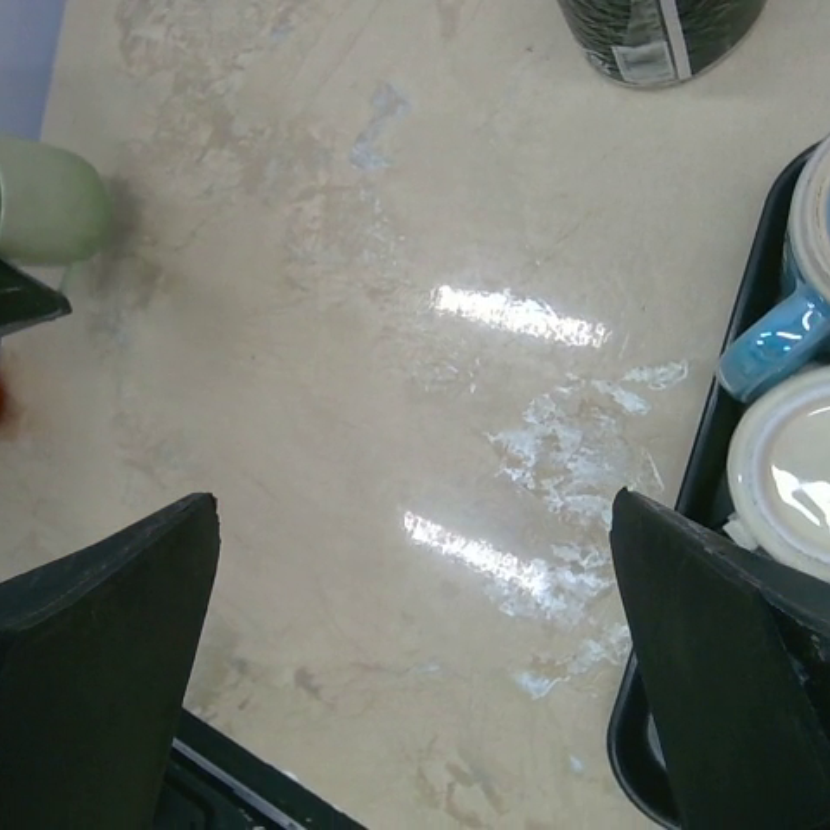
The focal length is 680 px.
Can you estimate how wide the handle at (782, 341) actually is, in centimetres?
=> 2.3cm.
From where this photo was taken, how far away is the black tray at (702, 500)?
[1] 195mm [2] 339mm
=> [2] 339mm
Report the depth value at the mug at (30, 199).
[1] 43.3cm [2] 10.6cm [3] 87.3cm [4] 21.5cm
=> [1] 43.3cm
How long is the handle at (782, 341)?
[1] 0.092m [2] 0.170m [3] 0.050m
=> [3] 0.050m
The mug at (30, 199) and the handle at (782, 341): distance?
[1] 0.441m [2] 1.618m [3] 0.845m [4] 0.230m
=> [1] 0.441m
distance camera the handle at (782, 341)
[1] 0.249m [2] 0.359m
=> [1] 0.249m
